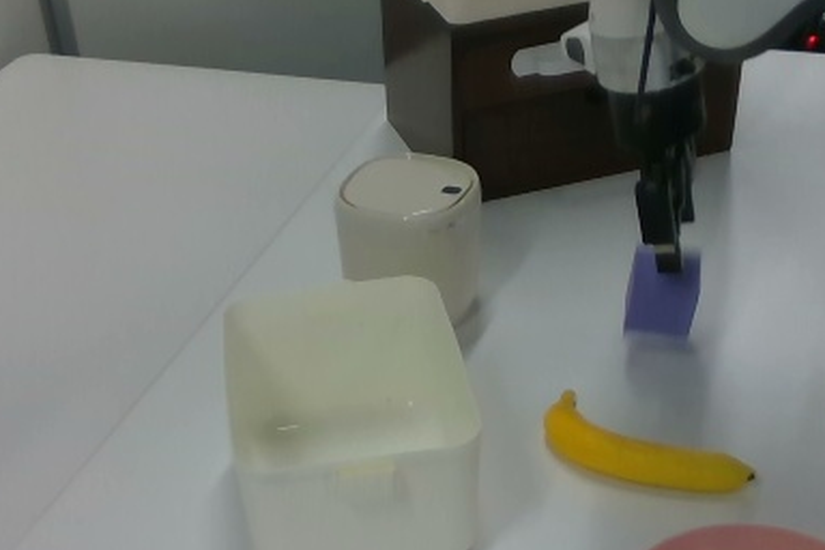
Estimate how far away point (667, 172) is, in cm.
108.0
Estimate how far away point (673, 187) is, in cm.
110.0
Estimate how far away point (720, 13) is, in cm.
88.4
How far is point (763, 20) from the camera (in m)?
0.88
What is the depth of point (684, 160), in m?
1.10
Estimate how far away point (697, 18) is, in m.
0.89
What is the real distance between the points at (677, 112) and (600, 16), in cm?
10.2
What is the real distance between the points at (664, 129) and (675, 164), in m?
0.05
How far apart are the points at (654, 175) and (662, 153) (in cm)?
1.9
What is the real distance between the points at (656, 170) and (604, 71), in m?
0.09
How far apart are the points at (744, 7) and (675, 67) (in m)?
0.15
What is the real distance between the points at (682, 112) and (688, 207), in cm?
14.4
